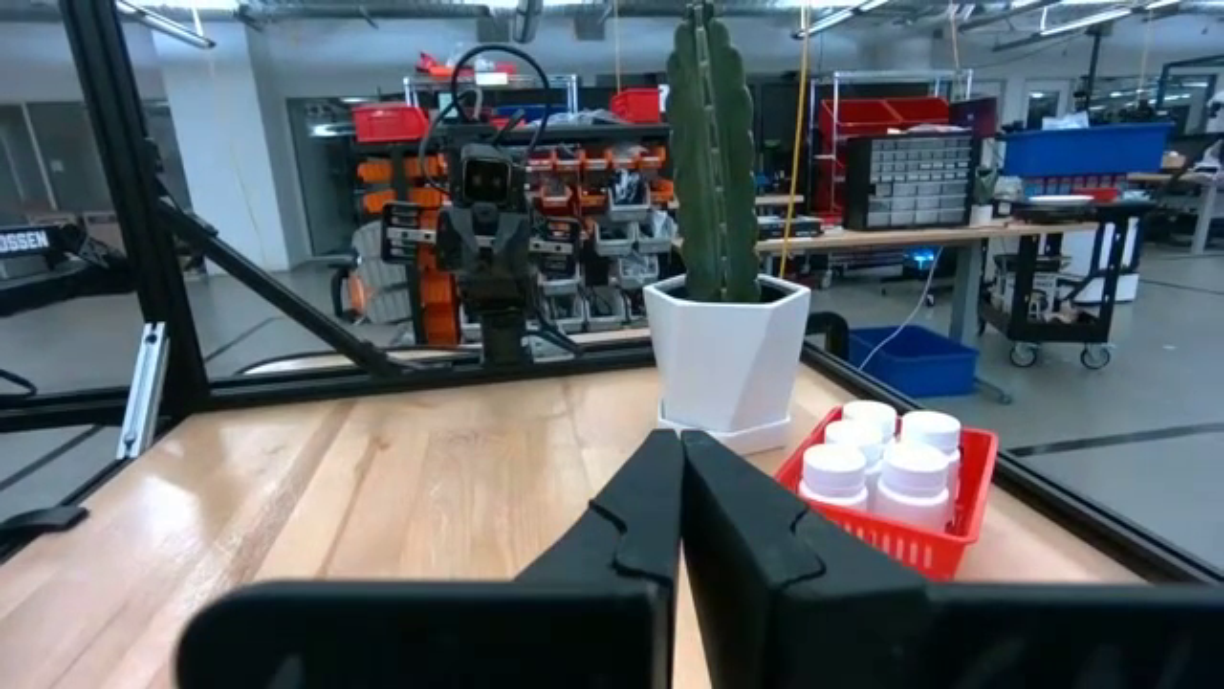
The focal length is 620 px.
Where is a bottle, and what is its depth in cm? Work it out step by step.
Location: (834, 466)
Edge pixels: (804, 471), (864, 478)
Apparent span = sqrt((864 - 804)^2 + (478 - 471)^2) = 60 px
Physical span ≈ 3.4 cm
Distance = focal length * physical span / apparent span = 620 * 3.4 / 60 = 35.1 cm
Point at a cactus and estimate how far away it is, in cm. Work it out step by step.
Location: (708, 98)
Edge pixels: (671, 153), (752, 150)
Apparent span = sqrt((752 - 671)^2 + (153 - 150)^2) = 81 px
Physical span ≈ 6.5 cm
Distance = focal length * physical span / apparent span = 620 * 6.5 / 81 = 49.8 cm
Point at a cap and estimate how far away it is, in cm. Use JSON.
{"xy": [928, 427], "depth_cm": 40.4}
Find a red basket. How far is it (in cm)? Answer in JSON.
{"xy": [924, 548], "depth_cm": 32.7}
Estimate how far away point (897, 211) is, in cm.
256.7
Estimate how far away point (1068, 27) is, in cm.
456.6
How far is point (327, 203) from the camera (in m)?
5.036
